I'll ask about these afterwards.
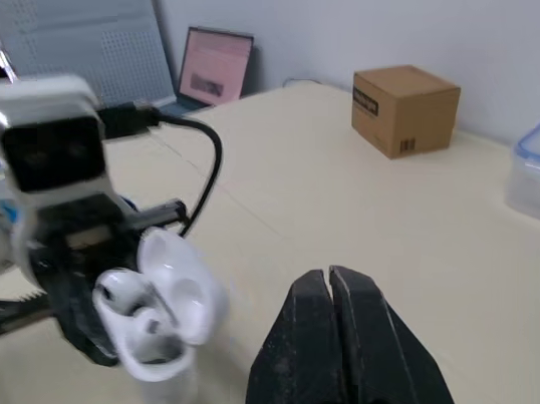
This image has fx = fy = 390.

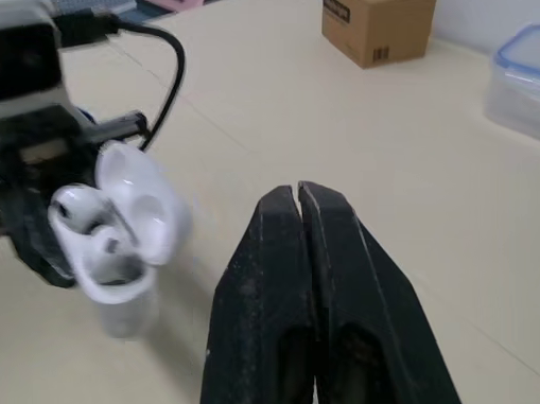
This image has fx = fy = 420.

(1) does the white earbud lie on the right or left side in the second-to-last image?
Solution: left
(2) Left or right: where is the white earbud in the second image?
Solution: left
